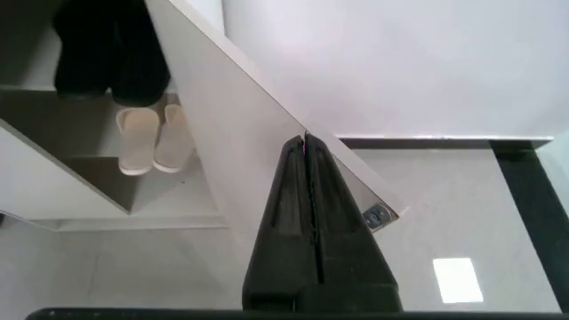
closer one? pixel (286,78) / pixel (394,260)

pixel (286,78)

what depth is pixel (125,139) at
[metres] Digits only.

0.619

please estimate depth for pixel (162,228)
[metres] Digits only.

0.854

How big is the depth gap between pixel (192,299) and pixel (14,23)? [metres] Digits only.

0.372

From where this photo was taken, how far away is pixel (67,68)? [metres] Digits only.

0.412

